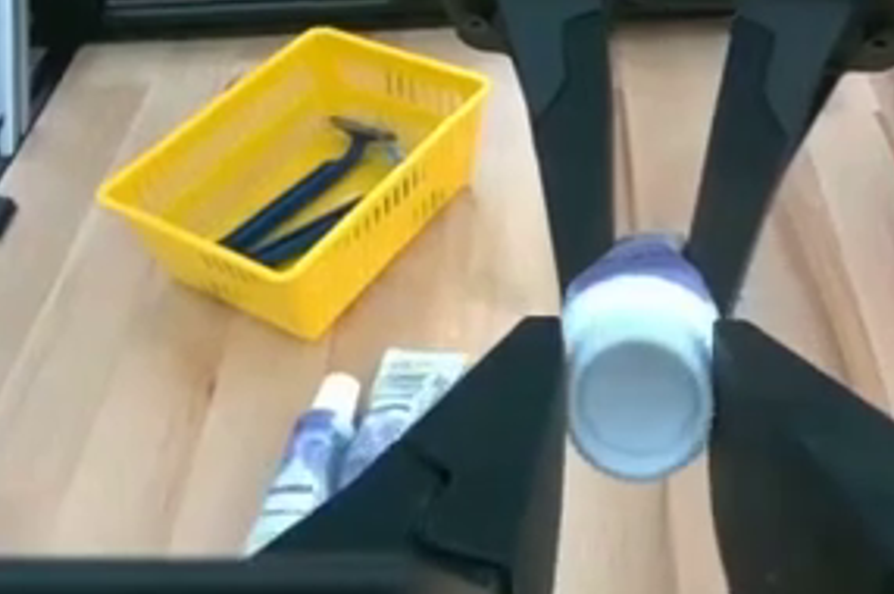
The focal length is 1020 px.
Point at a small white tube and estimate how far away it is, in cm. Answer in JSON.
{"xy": [323, 429], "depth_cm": 37.9}
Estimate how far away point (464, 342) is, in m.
0.438
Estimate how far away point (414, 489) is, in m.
0.067
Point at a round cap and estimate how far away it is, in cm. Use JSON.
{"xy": [642, 401], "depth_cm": 9.7}
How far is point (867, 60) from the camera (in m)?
0.180
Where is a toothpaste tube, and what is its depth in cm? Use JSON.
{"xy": [420, 370], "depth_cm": 42.4}
